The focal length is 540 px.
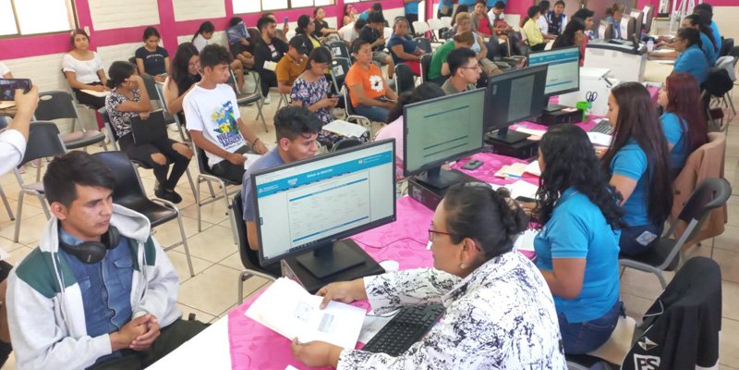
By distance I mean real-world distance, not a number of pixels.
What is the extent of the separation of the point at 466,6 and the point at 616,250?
10086 mm

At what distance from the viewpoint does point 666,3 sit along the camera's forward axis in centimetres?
1098

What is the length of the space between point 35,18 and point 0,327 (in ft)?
17.1

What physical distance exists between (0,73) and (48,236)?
4.67 m

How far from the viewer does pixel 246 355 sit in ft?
5.02

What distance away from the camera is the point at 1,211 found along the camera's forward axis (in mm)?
4379

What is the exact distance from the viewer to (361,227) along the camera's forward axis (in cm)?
200

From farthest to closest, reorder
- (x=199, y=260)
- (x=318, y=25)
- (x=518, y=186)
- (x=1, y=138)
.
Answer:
(x=318, y=25) → (x=199, y=260) → (x=518, y=186) → (x=1, y=138)

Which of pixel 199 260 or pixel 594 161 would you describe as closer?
pixel 594 161

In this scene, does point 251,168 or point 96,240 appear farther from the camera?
point 251,168

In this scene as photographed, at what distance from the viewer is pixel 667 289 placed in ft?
5.38

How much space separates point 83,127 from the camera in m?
5.98

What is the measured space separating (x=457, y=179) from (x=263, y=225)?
47.5 inches

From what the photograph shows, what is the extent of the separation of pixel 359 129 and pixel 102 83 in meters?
3.62

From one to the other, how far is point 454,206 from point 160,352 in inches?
49.1

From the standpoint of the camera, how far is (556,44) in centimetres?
606

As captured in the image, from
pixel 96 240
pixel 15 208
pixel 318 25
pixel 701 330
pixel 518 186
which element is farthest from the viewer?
pixel 318 25

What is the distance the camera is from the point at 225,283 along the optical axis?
3.24 m

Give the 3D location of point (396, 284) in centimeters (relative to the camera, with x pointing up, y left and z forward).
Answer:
(-31, -9, 169)

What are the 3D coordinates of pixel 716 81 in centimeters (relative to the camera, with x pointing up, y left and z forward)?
(107, -360, 557)

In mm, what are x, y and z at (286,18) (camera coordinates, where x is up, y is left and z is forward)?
(2908, 1442, 9359)

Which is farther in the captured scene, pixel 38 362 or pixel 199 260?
pixel 199 260

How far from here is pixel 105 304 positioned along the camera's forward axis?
1.83m
